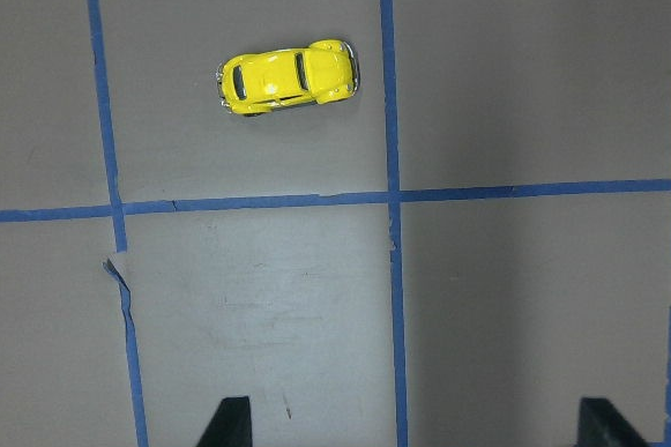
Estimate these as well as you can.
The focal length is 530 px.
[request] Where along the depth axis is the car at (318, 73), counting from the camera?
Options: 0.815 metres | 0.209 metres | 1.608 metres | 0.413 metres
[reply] 0.413 metres
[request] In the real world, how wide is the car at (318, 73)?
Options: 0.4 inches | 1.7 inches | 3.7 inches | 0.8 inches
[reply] 1.7 inches
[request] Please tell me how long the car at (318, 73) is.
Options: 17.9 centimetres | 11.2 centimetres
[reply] 11.2 centimetres
